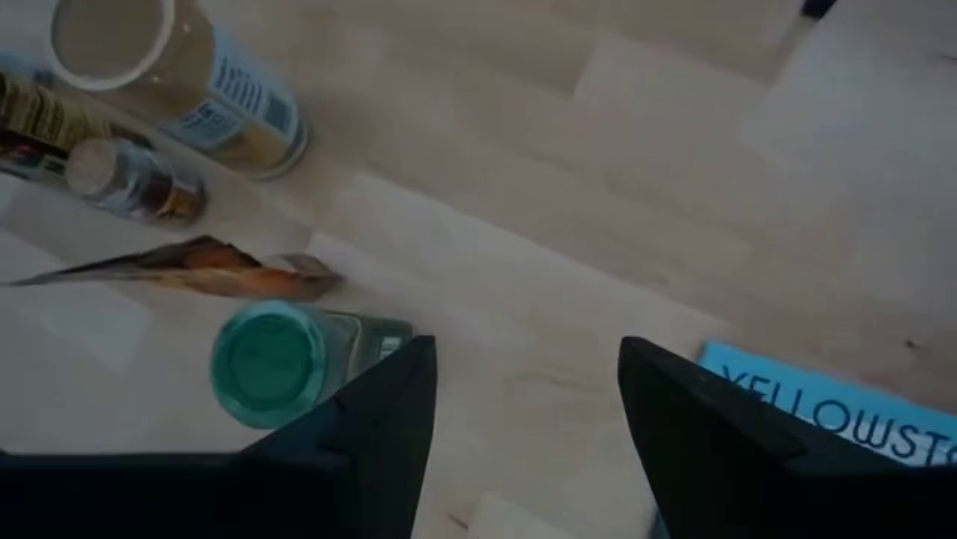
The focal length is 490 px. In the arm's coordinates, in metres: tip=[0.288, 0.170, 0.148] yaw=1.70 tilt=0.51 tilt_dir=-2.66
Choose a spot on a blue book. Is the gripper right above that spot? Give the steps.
Blue book: pixel (838, 419)
Where the gripper would land: (556, 341)
Gap right in the picture ≈ 0.131 m
Gap up in the picture ≈ -0.035 m
Picture right, in the arm's axes = (cos(yaw), sin(yaw)) = (cos(1.70), sin(1.70)) = (-0.129, 0.992)
Picture up, in the arm's axes = (-sin(yaw), cos(yaw)) = (-0.992, -0.129)
Move = gap right × picture right + gap up × picture up = 0.131 × (-0.129, 0.992) + (-0.035) × (-0.992, -0.129) = (0.018, 0.134) m
Target = tip + move = (0.288, 0.170) + (0.018, 0.134) = (0.306, 0.304) m
Distance to move = √(0.018² + 0.134²) = 0.135 m
Lined up (within 0.02 m)? 0.135 ≥ 0.02, so no
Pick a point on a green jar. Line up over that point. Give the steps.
Green jar: pixel (277, 360)
Where the gripper would land: (556, 341)
Gap right in the picture ≈ -0.097 m
Gap up in the picture ≈ -0.006 m
Picture right, in the arm's axes = (cos(yaw), sin(yaw)) = (cos(1.70), sin(1.70)) = (-0.129, 0.992)
Picture up, in the arm's axes = (-sin(yaw), cos(yaw)) = (-0.992, -0.129)
Move = gap right × picture right + gap up × picture up = -0.097 × (-0.129, 0.992) + (-0.006) × (-0.992, -0.129) = (0.018, -0.095) m
Target = tip + move = (0.288, 0.170) + (0.018, -0.095) = (0.306, 0.075) m
Distance to move = √(0.018² + (-0.095)²) = 0.097 m
Lined up before the move (within 0.02 m)? 0.097 ≥ 0.02, so no
